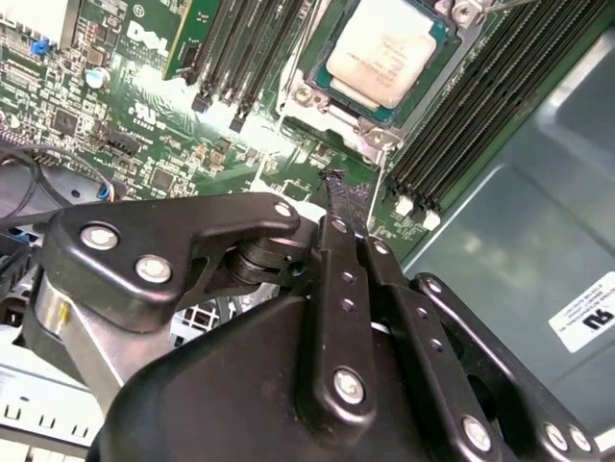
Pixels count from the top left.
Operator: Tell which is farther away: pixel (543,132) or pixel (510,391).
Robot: pixel (543,132)
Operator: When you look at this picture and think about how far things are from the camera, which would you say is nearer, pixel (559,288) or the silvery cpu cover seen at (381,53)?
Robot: pixel (559,288)
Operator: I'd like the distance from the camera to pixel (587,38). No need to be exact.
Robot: 19 cm
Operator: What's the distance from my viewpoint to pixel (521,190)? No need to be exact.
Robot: 19 cm
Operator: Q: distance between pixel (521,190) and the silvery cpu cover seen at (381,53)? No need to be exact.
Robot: 10 cm
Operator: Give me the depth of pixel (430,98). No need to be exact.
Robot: 20 cm
